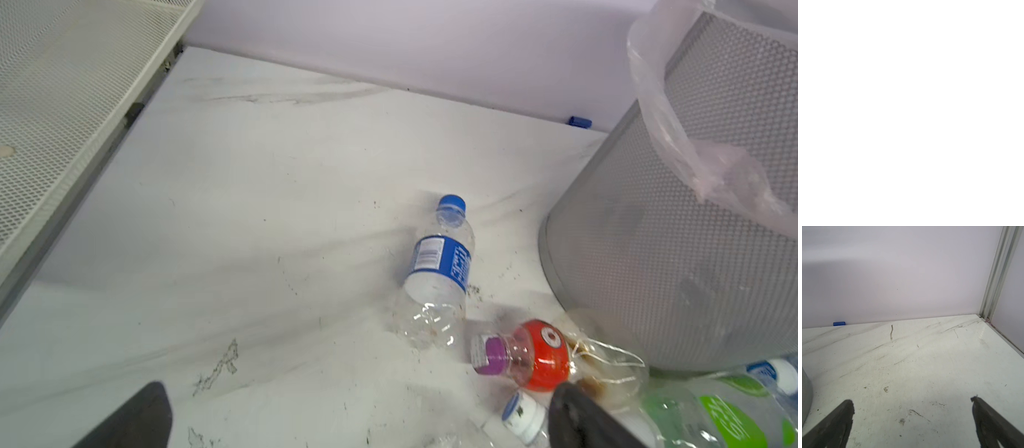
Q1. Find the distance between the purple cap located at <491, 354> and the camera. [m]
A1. 0.315 m, roughly.

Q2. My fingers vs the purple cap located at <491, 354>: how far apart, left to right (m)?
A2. It's 0.111 m to the right.

